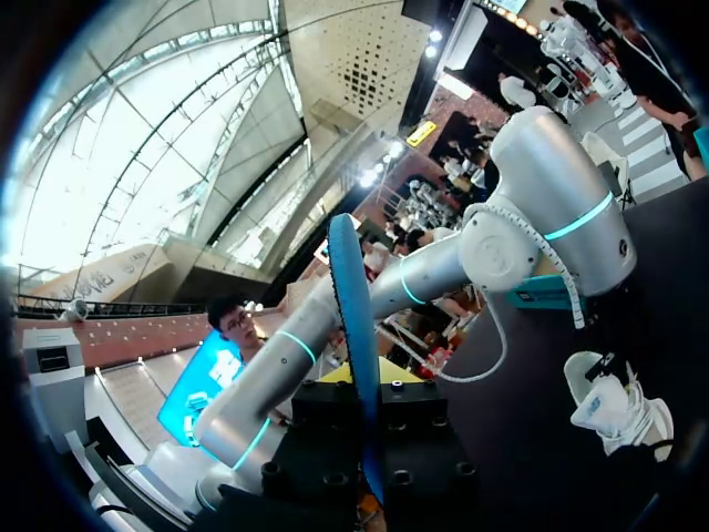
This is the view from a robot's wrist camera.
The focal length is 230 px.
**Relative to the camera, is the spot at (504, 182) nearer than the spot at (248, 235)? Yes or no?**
yes

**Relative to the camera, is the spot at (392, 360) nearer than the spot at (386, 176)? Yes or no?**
yes

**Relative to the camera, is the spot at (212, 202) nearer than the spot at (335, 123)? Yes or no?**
yes

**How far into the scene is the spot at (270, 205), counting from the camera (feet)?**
approx. 19.3 ft

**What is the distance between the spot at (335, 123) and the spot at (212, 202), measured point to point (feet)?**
approx. 12.4 ft

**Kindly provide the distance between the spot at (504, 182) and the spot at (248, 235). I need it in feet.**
approx. 21.5 ft

